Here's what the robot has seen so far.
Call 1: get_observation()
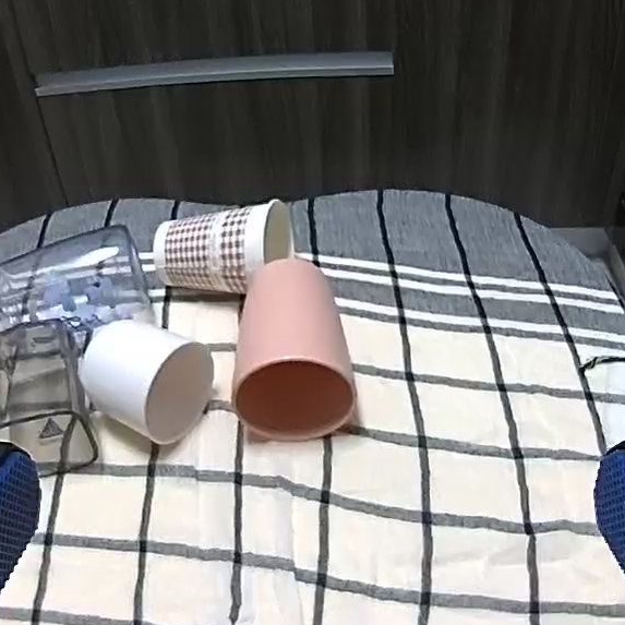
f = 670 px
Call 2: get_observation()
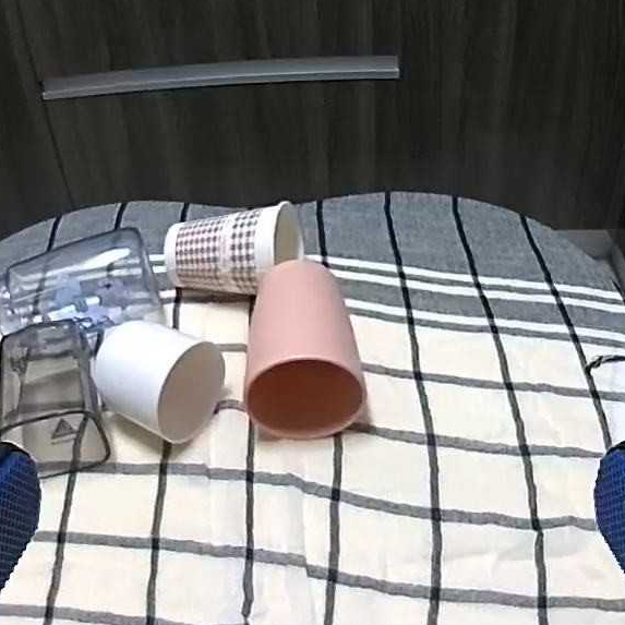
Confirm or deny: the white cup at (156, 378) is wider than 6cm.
Yes.
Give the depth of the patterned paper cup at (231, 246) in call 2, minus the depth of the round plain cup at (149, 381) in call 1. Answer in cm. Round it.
11
